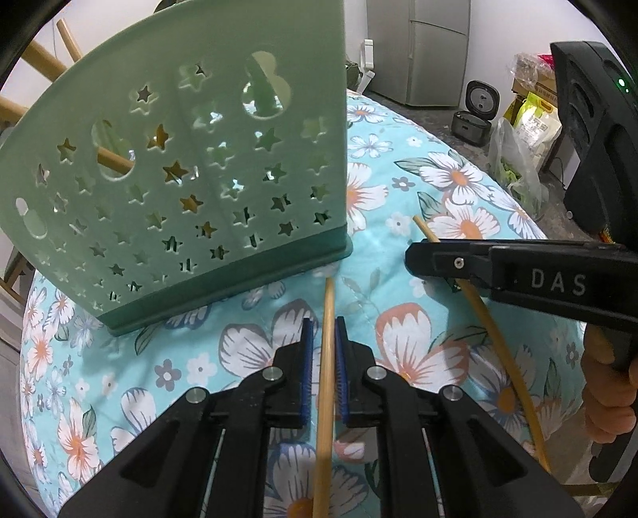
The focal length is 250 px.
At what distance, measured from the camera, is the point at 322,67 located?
64 mm

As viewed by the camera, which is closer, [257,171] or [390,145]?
[257,171]

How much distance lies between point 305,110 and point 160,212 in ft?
0.234

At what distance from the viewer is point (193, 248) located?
0.355 ft

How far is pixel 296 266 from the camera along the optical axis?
0.469ft

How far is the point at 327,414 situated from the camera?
90 mm

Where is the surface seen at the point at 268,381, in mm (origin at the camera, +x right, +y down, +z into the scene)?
(-17, 38, 74)

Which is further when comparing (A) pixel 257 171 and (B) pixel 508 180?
(B) pixel 508 180

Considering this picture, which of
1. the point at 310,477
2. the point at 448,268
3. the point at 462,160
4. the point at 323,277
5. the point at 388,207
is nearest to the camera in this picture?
the point at 310,477

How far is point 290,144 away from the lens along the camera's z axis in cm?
8.7

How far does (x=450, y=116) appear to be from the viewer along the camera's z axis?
1479 mm

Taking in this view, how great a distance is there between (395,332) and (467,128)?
5.364ft

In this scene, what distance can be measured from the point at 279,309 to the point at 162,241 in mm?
70

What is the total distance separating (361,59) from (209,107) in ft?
7.286

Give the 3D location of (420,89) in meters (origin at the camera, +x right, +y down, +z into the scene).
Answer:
(0.763, -1.354, 1.376)

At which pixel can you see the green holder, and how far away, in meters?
[191,187], 0.084 meters

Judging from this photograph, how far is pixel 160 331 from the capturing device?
0.406 ft

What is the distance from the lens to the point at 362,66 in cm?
150.0
